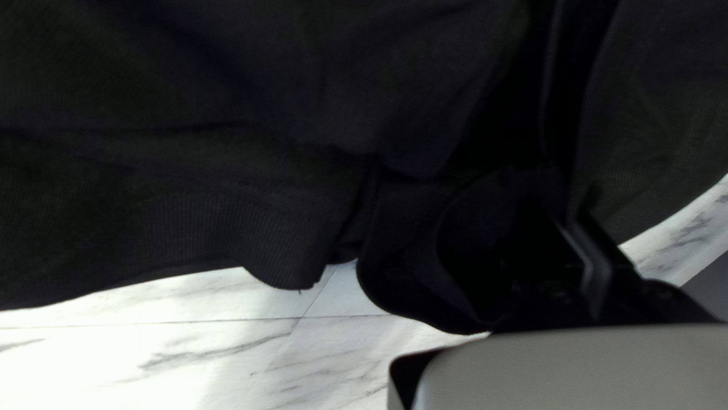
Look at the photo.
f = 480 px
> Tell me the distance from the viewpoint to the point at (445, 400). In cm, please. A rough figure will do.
~7 centimetres
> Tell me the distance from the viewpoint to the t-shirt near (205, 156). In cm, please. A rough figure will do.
~12 centimetres
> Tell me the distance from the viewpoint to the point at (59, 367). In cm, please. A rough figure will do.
~18 centimetres
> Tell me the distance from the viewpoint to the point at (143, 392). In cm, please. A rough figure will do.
~22 centimetres
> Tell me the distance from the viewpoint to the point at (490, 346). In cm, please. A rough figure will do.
~7 centimetres
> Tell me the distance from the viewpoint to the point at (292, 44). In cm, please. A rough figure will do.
~9 centimetres
